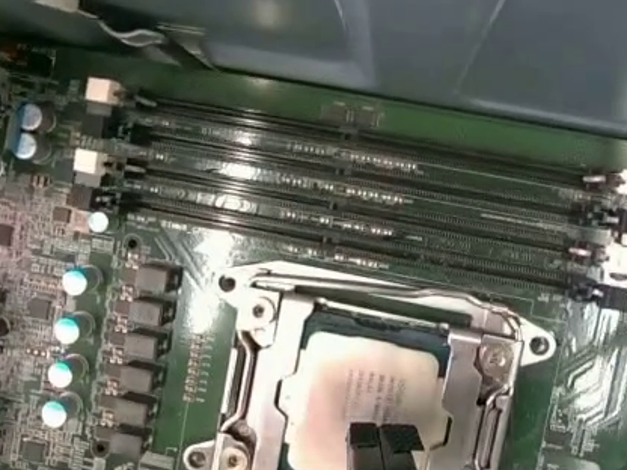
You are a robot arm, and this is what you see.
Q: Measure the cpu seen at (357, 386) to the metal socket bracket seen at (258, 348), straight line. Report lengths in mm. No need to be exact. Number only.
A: 32
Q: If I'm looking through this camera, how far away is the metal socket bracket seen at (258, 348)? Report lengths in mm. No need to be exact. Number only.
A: 182
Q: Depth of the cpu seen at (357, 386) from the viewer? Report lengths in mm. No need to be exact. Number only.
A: 174
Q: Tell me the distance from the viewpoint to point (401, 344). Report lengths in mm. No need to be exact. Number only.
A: 173
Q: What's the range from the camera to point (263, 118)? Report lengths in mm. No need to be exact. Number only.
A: 180
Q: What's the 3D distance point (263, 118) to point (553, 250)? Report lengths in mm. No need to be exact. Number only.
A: 94
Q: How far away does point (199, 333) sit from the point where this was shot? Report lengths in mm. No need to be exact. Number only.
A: 188
